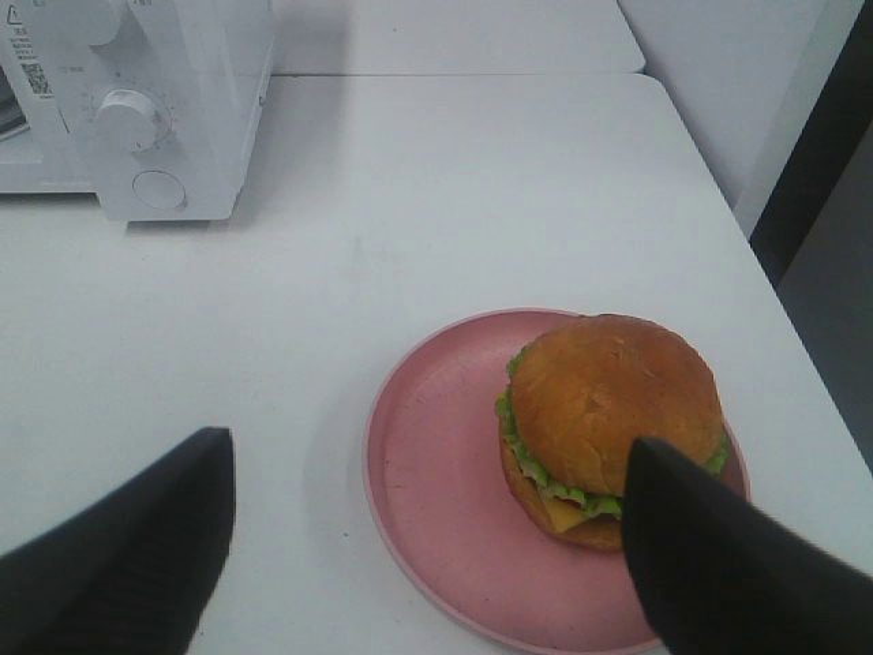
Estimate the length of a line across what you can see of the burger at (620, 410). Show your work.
True size ≈ 11.7 cm
Edges: (513, 492), (697, 353)
Size in pixels = √((697 − 513)² + (492 − 353)²) = 231 px
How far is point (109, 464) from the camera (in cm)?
39.7
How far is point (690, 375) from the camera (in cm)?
32.5
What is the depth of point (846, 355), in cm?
112.9
